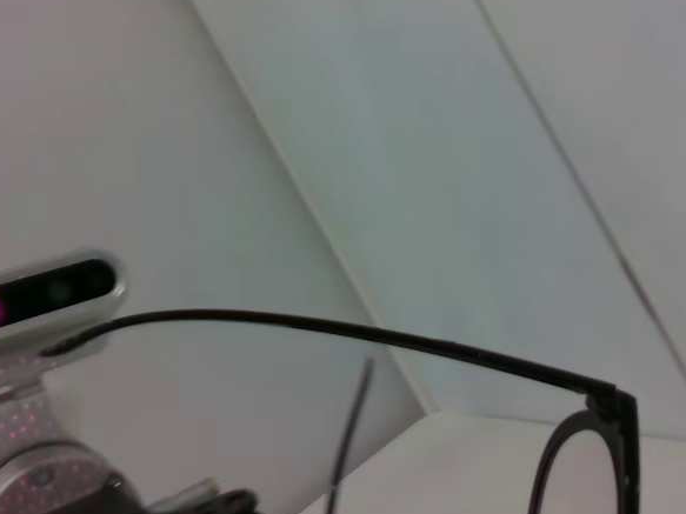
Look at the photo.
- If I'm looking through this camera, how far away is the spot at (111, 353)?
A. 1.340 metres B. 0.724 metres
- B
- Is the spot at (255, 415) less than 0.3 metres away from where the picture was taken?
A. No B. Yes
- A
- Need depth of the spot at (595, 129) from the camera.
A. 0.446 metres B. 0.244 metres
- A
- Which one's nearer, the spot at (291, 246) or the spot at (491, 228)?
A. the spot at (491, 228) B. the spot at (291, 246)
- A
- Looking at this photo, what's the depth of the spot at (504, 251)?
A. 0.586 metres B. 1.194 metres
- A
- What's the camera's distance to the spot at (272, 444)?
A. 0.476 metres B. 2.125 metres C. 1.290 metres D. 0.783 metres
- D
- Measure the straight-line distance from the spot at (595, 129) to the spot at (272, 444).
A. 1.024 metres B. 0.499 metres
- B
